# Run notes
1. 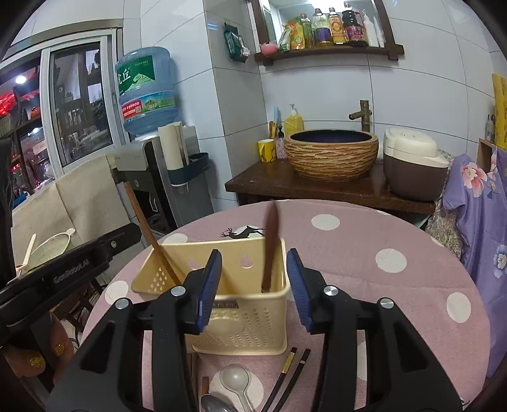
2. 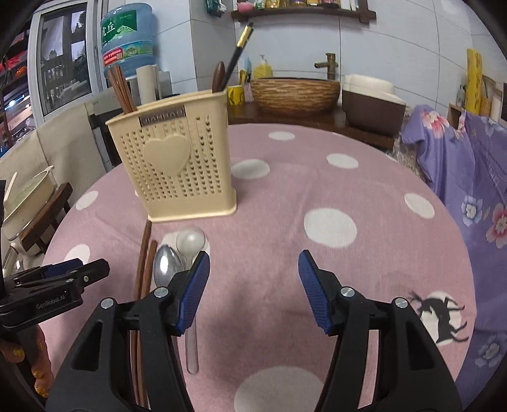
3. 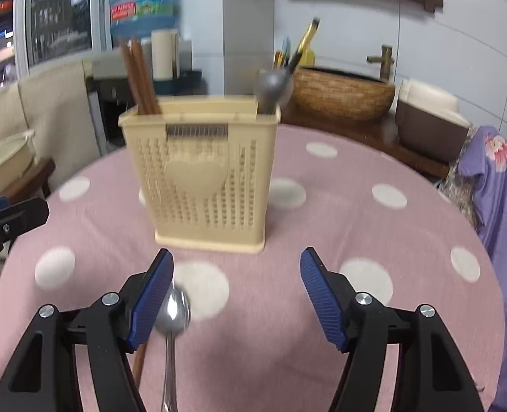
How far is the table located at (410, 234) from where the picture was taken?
I'd say 29.2 centimetres.
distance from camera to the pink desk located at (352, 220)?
Its depth is about 31.8 centimetres.
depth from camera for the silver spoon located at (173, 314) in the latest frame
Somewhere near 18.8 centimetres.
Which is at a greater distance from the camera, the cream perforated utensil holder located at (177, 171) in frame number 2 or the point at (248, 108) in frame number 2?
My answer is the point at (248, 108) in frame number 2.
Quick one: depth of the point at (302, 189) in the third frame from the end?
That's 62.8 centimetres.
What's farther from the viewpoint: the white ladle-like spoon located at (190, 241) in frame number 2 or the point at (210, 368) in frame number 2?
The white ladle-like spoon located at (190, 241) in frame number 2 is the more distant one.
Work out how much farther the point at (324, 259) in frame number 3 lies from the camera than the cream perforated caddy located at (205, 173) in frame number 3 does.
About 5.8 centimetres further away.
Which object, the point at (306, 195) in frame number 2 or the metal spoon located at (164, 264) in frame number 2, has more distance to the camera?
The more distant is the point at (306, 195) in frame number 2.
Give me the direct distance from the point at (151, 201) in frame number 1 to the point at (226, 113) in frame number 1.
roughly 50.3 centimetres
